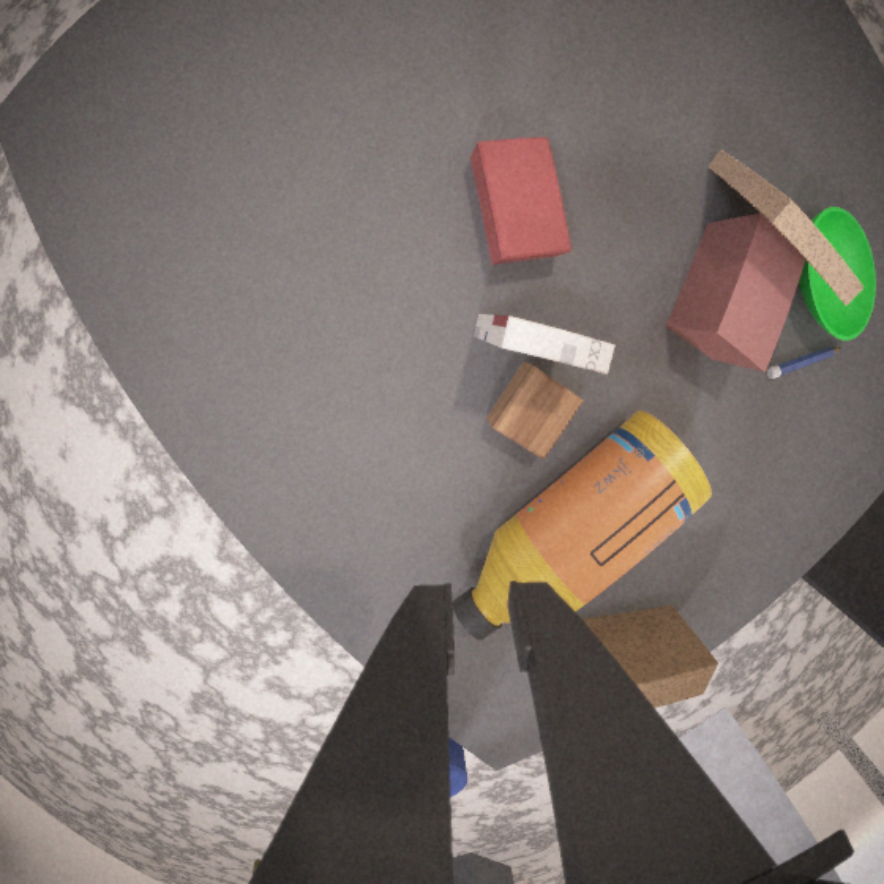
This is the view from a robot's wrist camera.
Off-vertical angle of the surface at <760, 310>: 90°
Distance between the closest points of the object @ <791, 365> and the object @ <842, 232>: 1.9 centimetres
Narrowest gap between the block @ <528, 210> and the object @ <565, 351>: 2.8 centimetres
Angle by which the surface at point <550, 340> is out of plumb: 90°
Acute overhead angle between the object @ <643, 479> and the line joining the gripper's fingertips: 40°
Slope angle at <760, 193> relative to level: 90°
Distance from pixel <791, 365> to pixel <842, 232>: 11.9 centimetres
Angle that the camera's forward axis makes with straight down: 18°
